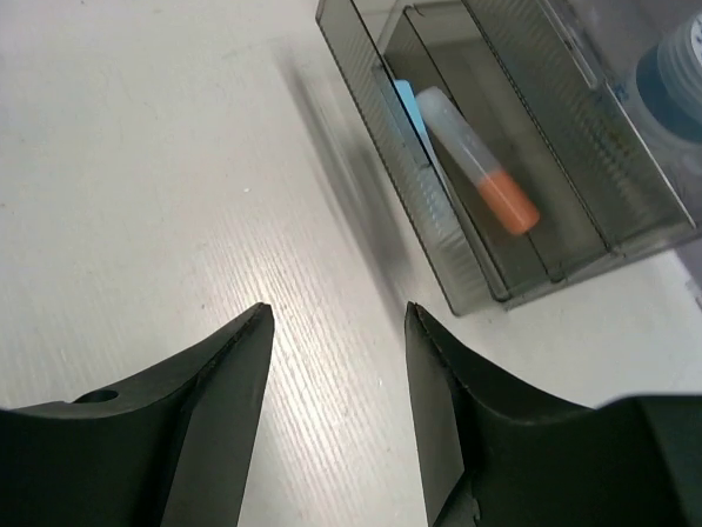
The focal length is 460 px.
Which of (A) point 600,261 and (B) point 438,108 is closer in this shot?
(A) point 600,261

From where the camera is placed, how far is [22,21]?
33.1cm

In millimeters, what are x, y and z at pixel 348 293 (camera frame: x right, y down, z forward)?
(-2, 22, 333)

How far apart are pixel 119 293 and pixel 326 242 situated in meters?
0.14

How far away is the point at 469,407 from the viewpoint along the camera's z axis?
0.235ft

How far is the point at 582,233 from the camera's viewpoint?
28.6 cm

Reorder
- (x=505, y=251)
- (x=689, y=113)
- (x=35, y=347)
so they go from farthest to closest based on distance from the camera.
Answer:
(x=505, y=251) → (x=35, y=347) → (x=689, y=113)

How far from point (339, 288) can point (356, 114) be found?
0.15 meters

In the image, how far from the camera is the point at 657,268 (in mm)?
427

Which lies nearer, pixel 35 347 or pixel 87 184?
pixel 35 347

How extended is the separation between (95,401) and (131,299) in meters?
0.24

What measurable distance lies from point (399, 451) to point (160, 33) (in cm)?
35.9

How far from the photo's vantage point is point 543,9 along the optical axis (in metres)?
0.25

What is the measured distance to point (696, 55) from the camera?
23.2 cm

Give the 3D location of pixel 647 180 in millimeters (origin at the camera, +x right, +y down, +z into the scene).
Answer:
(156, -44, 238)

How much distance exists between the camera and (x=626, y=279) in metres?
0.41

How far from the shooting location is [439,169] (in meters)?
0.26

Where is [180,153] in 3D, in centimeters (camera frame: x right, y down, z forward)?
(-12.3, -7.9, 33.2)

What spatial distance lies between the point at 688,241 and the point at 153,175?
32.7cm

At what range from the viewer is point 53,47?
0.33m

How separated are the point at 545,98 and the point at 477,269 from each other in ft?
0.38

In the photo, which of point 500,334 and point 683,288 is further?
point 683,288

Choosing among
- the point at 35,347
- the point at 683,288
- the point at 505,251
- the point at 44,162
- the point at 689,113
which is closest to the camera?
the point at 689,113
